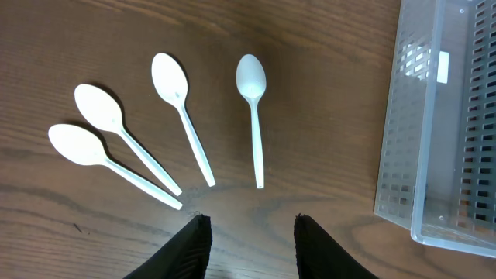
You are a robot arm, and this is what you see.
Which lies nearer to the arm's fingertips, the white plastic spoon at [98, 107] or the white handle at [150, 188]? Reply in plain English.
Relative to the fingertips, the closer of the white plastic spoon at [98, 107] and the white handle at [150, 188] is the white handle.
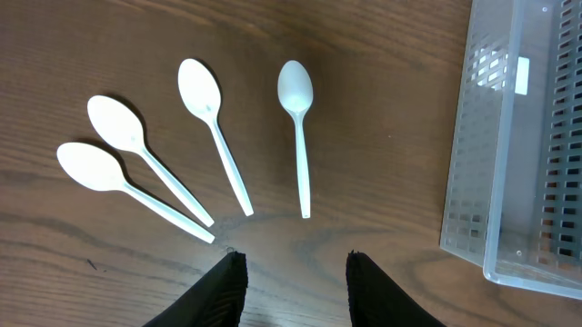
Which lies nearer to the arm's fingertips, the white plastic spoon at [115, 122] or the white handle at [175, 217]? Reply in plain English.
Relative to the fingertips, the closer of the white plastic spoon at [115, 122] and the white handle at [175, 217] is the white handle.
